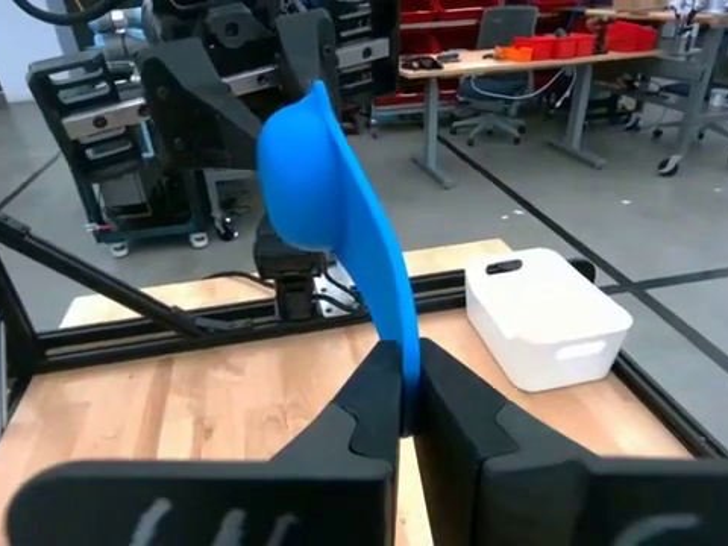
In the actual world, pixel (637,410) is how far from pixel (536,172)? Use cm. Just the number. 325.3
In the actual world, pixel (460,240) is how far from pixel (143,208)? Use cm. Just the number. 175.7
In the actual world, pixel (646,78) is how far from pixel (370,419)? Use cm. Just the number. 439.8
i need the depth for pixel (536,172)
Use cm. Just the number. 354.0
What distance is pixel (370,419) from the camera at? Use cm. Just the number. 6.8
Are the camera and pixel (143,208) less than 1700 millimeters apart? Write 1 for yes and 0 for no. 0
